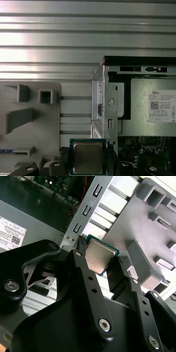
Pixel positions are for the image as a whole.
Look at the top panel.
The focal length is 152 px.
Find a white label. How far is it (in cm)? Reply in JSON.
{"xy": [165, 107], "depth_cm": 19.8}
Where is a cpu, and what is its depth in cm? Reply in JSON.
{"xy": [87, 157], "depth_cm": 14.8}
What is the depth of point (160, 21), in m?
0.366
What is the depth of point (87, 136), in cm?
35.2
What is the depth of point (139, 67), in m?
0.190
